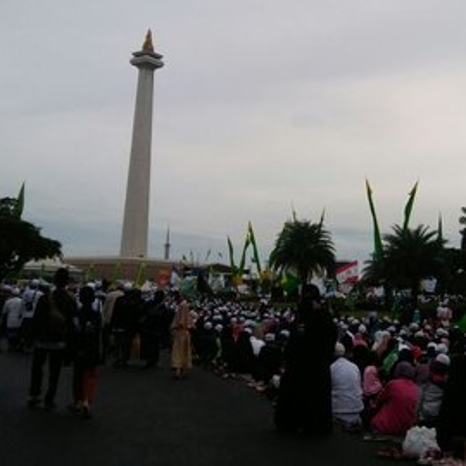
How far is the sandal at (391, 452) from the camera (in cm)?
731.4
